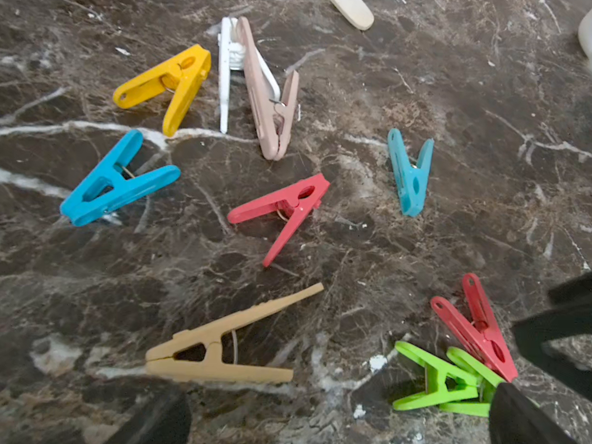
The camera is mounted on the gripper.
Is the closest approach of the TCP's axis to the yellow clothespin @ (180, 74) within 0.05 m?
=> No.
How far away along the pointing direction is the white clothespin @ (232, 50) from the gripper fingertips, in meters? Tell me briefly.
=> Estimated 0.153 m.
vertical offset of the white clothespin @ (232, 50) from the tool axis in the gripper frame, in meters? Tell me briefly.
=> It's 0.083 m up.
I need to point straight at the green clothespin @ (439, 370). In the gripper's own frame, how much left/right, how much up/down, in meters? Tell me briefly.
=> It's 0.052 m right and 0.052 m down.
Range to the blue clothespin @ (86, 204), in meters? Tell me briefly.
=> 0.144 m, roughly.
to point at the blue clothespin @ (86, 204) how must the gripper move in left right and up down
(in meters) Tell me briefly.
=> That's 0.111 m left and 0.028 m up.
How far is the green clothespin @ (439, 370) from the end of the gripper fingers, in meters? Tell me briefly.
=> Close to 0.091 m.
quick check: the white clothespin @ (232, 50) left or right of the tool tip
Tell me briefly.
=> Left!
